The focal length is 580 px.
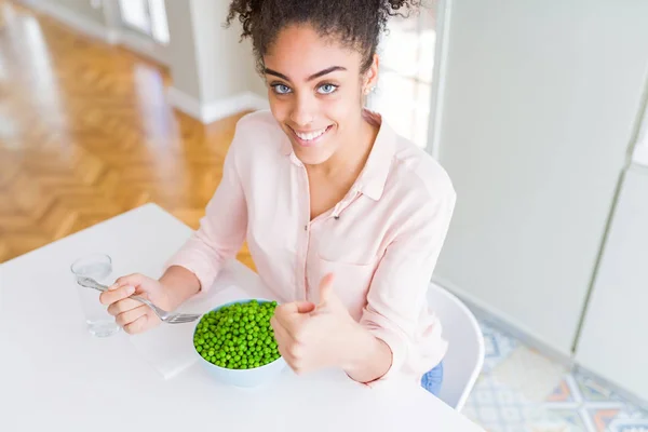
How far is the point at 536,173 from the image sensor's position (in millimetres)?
1856

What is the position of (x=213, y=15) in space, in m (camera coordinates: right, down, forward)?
(-0.66, -1.19, 3.46)

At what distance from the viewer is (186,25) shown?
3.49 m

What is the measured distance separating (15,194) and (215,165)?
1.03m

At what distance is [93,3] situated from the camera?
4.89 meters

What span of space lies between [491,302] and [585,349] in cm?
36

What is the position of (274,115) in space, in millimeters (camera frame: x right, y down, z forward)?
(-85, -175, 1014)

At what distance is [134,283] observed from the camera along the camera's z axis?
107cm

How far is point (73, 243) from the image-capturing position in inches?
51.6

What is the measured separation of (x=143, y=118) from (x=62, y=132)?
0.49 meters

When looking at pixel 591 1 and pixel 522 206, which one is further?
pixel 522 206

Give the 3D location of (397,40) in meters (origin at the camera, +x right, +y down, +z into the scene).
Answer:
(0.31, -0.73, 2.42)

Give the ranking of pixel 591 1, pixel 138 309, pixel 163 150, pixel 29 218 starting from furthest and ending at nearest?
pixel 163 150 → pixel 29 218 → pixel 591 1 → pixel 138 309

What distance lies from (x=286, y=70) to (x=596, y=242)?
1.29 metres

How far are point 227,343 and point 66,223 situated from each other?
7.12 feet

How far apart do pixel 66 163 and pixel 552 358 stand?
2694 millimetres

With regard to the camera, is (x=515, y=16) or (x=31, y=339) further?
(x=515, y=16)

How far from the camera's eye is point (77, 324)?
111cm

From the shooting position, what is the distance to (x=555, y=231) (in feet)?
6.18

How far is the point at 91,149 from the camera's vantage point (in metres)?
3.44

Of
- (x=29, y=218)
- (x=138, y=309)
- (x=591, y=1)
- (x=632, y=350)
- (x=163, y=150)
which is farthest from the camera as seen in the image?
(x=163, y=150)

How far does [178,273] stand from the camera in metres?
1.17

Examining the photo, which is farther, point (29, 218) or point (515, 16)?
point (29, 218)
